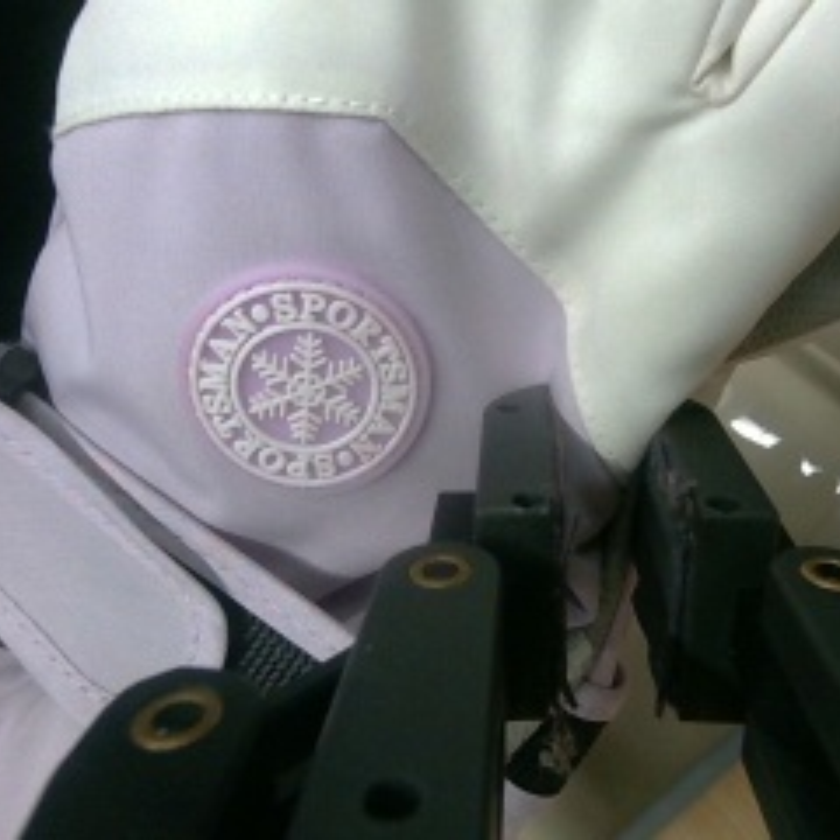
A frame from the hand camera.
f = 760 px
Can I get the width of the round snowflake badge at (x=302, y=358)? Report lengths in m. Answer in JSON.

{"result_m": 0.027}

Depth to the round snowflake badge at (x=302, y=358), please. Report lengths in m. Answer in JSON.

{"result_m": 0.086}

